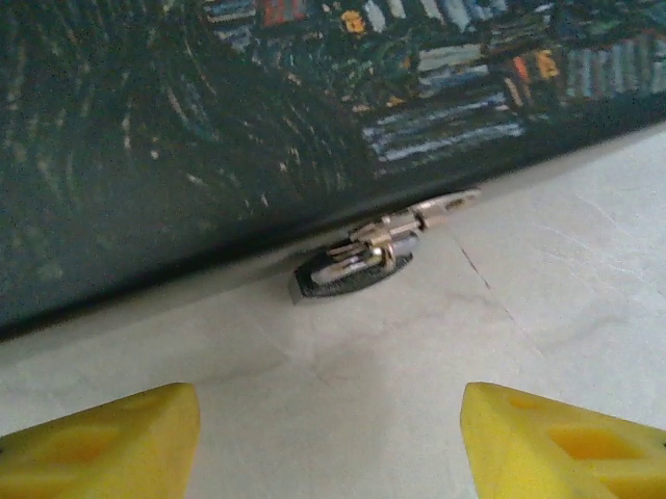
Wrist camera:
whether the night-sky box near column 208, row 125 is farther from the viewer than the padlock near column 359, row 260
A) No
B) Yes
A

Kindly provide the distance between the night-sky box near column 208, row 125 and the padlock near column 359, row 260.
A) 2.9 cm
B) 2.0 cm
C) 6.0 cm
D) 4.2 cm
D

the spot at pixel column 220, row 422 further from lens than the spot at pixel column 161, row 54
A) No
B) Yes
B

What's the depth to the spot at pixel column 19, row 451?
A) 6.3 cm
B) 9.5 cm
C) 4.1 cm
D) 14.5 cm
A

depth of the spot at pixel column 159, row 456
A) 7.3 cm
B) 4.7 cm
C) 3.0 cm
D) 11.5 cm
A

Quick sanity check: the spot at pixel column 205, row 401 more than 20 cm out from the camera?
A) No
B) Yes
A

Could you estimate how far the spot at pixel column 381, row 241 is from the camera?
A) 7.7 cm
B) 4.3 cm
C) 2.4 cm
A

